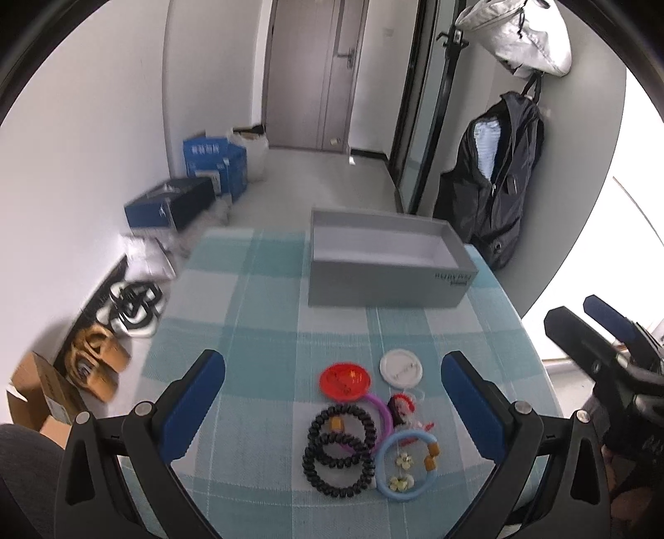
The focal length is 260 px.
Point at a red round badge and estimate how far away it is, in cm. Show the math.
Position in the image: (345, 381)
Opposite edges: (318, 382), (371, 382)
Size in pixels = 371 - 318 = 53 px
Physical size ≈ 4.4 cm
Depth = focal length · physical size / size in pixels = 260 · 4.4 / 53 = 21.6 cm
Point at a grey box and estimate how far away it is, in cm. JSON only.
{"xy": [388, 265], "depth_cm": 23.4}
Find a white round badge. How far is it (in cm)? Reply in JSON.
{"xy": [401, 368], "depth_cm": 22.5}
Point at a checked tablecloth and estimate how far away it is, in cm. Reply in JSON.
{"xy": [265, 331], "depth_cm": 24.0}
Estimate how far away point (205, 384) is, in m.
0.084
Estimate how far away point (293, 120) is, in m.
2.061
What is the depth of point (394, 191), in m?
1.651
